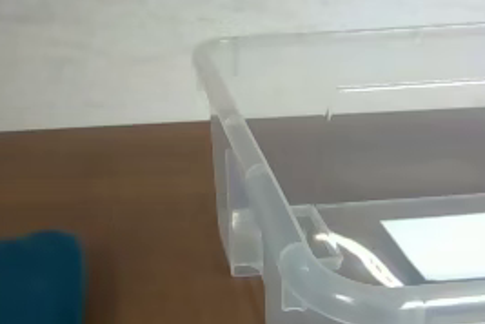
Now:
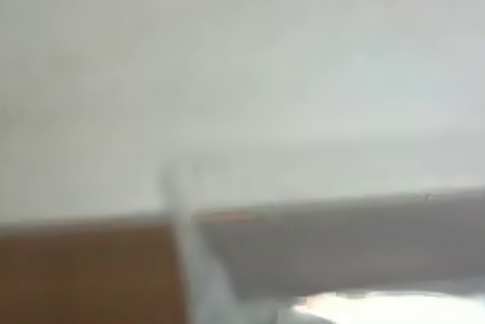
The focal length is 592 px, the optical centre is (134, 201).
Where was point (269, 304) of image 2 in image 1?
[307, 209]
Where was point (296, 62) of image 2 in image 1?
out of view
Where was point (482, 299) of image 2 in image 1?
out of view
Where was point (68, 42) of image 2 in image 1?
out of view
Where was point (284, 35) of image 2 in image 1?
out of view
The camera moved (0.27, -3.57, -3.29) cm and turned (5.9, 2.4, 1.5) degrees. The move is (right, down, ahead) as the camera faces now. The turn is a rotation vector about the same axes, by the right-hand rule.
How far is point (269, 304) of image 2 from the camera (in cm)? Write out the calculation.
In image 1: (307, 209)
Lens distortion: small
Corrected for the turn = (307, 209) rotated by (-5.9, -2.4, -1.5) degrees = (282, 266)
Parallax in y = 266 - 304 = -38 px
Pixels from centre = 266 - 201 = 65 px
Depth = (focal length * move down - pixels from centre * move ahead) / parallax = (592 * (-3.57) - 65 * (-3.29)) / (-38) = (-2113.44 - (-213.85)) / (-38) = -1899.59 / (-38) = 50.0 cm
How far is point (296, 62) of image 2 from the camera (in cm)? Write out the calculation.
In image 1: out of view, so can't triangulate
Estimated depth ~ 60.9 cm
